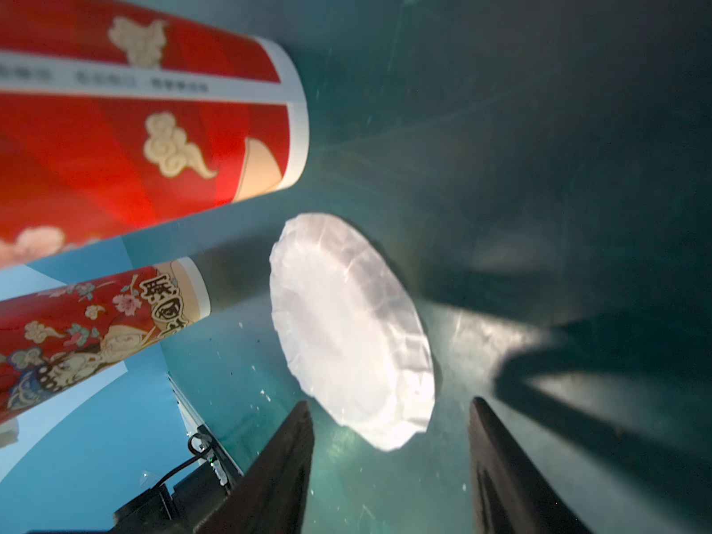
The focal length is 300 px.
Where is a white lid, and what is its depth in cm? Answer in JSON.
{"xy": [345, 317], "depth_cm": 12.9}
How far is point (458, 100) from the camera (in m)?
0.082
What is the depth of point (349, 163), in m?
0.115
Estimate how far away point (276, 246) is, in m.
0.155
